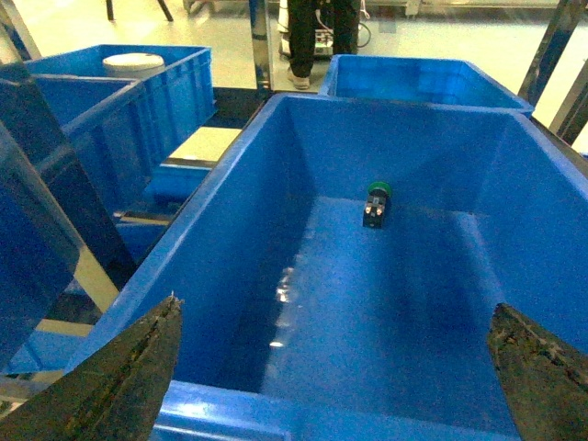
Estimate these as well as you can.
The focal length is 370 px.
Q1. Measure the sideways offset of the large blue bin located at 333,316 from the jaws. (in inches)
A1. Right: 1 in.

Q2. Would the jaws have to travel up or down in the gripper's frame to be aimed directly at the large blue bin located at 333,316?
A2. Down.

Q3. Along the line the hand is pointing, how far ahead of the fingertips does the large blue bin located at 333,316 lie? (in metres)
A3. 0.25 m.

